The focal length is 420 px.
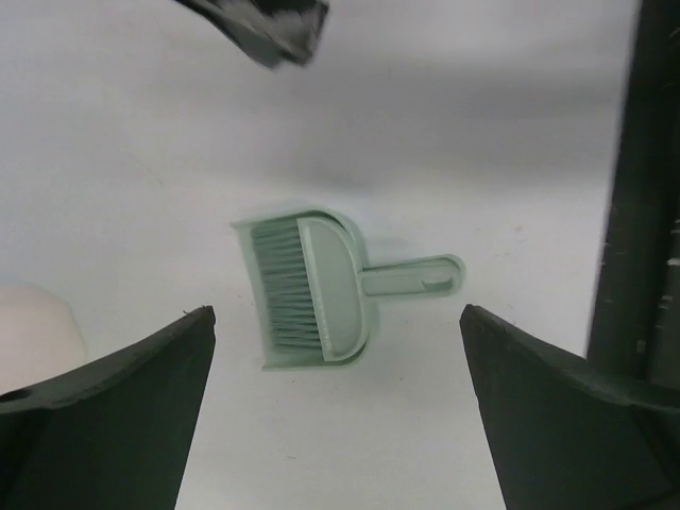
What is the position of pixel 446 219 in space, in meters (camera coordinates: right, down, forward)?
(0.081, -0.031, 0.328)

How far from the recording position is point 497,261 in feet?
1.045

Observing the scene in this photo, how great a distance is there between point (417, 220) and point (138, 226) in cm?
29.6

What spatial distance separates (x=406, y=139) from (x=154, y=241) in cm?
28.0

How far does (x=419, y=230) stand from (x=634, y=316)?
6.50 inches

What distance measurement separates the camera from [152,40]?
1.325 ft

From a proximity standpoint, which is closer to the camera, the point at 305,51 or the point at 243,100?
the point at 305,51

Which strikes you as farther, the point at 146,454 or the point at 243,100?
the point at 243,100

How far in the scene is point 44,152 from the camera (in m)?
0.474

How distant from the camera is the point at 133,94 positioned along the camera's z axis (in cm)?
42.0

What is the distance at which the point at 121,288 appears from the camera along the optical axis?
0.459 m

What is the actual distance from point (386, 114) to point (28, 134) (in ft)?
1.406

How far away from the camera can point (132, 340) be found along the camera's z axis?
462 mm

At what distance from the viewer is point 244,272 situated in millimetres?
399

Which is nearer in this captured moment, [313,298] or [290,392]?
[313,298]

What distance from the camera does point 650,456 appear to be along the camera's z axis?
6.1 cm

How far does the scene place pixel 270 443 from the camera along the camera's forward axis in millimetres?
415

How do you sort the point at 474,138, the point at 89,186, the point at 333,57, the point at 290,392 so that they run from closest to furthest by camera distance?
the point at 474,138, the point at 333,57, the point at 290,392, the point at 89,186

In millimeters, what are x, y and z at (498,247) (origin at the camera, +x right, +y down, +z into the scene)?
(119, -9, 317)

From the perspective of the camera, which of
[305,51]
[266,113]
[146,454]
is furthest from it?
[266,113]

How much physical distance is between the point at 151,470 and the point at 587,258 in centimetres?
30.1

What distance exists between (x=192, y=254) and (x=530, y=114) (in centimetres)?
32.8

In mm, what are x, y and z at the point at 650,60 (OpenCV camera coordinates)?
(203, -131, 272)
